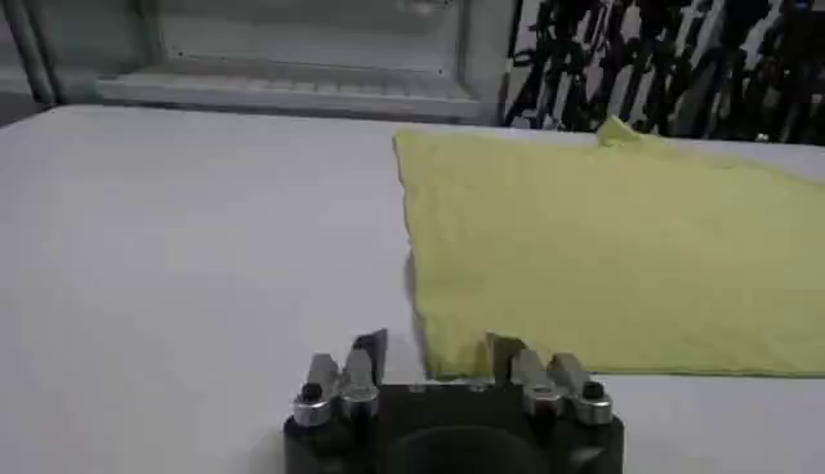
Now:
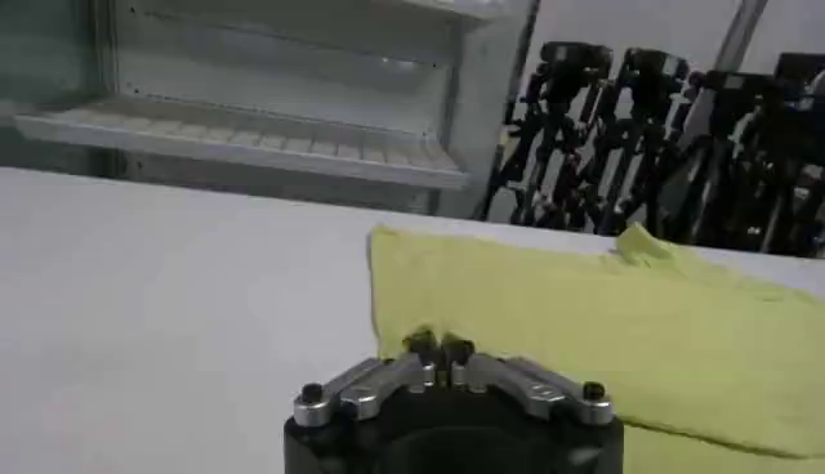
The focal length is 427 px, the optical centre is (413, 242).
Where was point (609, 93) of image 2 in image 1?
[614, 13]
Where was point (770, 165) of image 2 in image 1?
[786, 72]
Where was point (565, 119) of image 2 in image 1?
[572, 42]
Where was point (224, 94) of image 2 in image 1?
[257, 49]
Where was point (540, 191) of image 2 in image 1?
[552, 115]
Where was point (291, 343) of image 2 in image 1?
[347, 190]
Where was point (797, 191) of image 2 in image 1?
[813, 97]
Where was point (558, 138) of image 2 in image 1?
[567, 62]
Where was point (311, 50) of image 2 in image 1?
[330, 0]
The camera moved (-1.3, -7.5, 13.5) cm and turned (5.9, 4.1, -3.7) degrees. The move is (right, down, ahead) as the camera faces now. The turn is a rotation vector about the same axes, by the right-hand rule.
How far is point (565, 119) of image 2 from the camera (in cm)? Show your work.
In image 1: (572, 42)
Lens distortion: small
Without the rotation = (572, 42) rotated by (-5.9, -4.1, 3.7) degrees = (543, 106)
Disparity in x = 543 - 565 = -22 px
Pixels from centre = 543 - 413 = 130 px
Depth = (focal length * move right - pixels from centre * move ahead) / disparity = (427 * (-1.3) - 130 * 13.5) / (-22) = (-555.1 - 1755) / (-22) = -2310.1 / (-22) = 105.0 cm
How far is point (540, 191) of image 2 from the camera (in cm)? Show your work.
In image 1: (552, 115)
Lens distortion: small
Without the rotation = (552, 115) rotated by (-5.9, -4.1, 3.7) degrees = (522, 171)
Disparity in y = 171 - 191 = -20 px
Pixels from centre = 171 - 242 = -71 px
Depth = (focal length * move down - pixels from centre * move ahead) / disparity = (427 * (-7.5) - (-71) * 13.5) / (-20) = (-3202.5 - (-958.5)) / (-20) = -2244 / (-20) = 112.2 cm
